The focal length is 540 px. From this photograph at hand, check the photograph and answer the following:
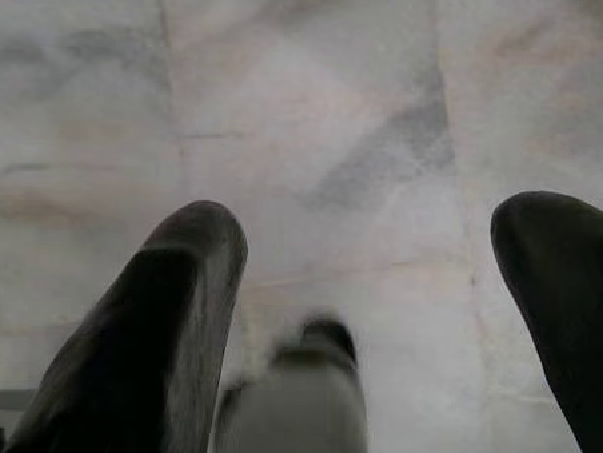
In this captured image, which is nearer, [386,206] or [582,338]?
[582,338]

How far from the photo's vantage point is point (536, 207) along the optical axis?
0.09 metres

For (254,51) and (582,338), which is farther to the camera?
(254,51)

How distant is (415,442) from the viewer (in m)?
0.66

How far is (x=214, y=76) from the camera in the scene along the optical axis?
643 mm

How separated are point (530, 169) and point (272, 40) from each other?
337 mm

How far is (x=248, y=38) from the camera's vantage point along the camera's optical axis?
2.094 feet

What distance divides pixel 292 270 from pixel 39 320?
32.2 cm

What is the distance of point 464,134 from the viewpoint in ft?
2.07

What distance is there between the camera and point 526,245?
9.1 centimetres

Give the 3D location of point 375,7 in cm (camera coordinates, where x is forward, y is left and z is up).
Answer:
(62.7, -8.7, 25.8)

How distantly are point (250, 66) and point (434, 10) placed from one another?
0.741 ft

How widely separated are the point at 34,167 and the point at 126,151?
12.0 cm

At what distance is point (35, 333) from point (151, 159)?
26.1cm

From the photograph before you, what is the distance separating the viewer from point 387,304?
0.65 metres

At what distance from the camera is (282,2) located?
2.078 ft

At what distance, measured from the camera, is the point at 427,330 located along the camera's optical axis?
25.54 inches

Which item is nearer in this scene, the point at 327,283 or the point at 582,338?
the point at 582,338

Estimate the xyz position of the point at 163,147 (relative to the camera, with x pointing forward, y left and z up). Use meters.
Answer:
(0.650, 0.168, 0.096)

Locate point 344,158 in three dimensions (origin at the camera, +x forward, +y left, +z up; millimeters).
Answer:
(641, -51, 81)

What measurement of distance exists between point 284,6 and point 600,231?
617 mm
